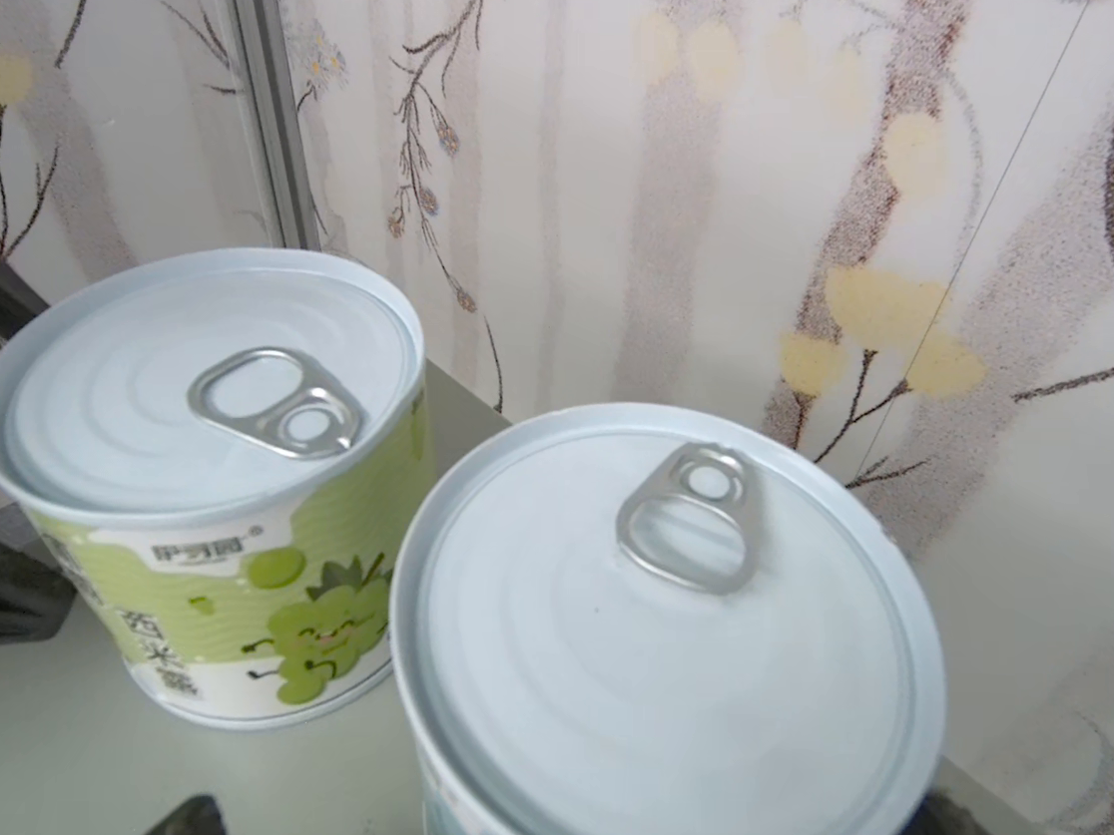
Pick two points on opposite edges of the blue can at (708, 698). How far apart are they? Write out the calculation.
Physical span: about 7.0 cm
Edges: (417, 753), (940, 656)
Apparent span = sqrt((940 - 417)^2 + (753 - 656)^2) = 532 px
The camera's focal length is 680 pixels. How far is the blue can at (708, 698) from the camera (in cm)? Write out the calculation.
Distance = focal length * physical span / apparent span = 680 * 7.0 / 532 = 8.9 cm
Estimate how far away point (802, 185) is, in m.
0.360
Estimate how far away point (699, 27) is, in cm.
36.0
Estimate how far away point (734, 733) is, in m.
0.085
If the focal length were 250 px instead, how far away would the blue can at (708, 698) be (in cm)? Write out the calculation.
Distance = focal length * physical span / apparent span = 250 * 7.0 / 532 = 3.3 cm
